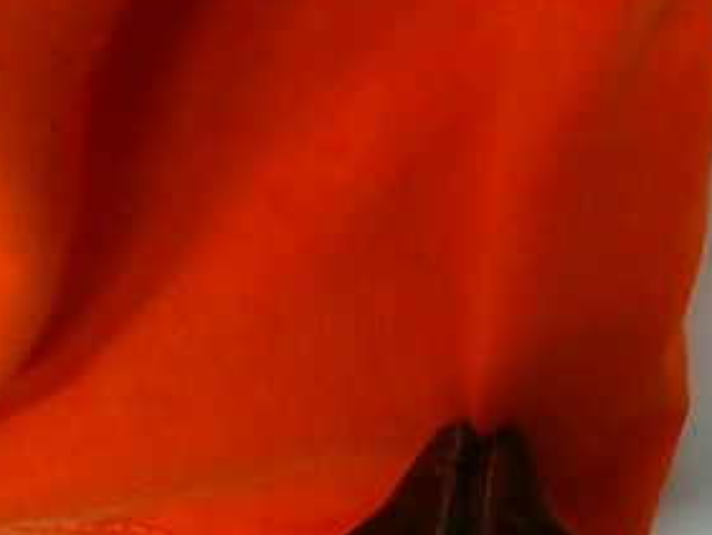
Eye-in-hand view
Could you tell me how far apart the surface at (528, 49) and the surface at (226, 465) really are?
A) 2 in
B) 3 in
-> B
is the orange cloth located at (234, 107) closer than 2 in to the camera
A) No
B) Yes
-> A
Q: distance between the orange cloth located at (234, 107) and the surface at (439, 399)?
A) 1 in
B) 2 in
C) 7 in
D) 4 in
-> B
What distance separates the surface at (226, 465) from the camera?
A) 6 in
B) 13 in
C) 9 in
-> A
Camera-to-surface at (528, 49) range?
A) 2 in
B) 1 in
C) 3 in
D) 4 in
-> D
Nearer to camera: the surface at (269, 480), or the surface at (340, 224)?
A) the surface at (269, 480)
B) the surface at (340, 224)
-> B
